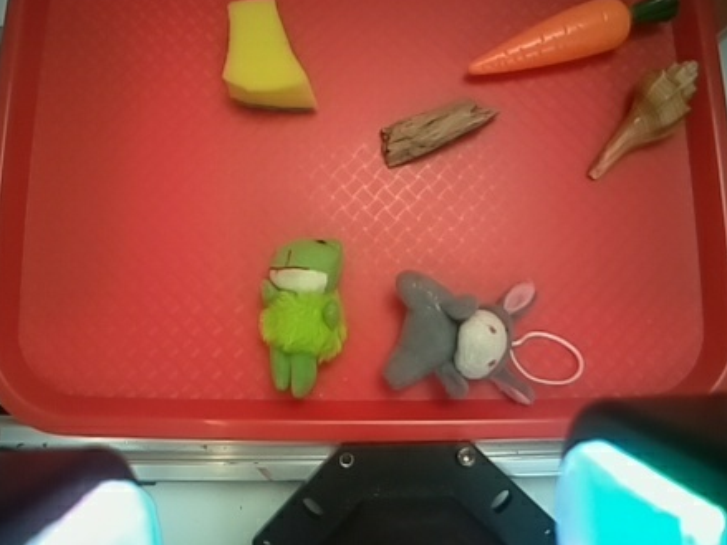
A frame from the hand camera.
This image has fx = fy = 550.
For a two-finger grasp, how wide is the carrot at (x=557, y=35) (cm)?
approximately 2.8cm

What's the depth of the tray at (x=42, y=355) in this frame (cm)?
approximately 28.7cm

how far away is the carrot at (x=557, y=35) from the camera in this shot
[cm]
approximately 29.4cm

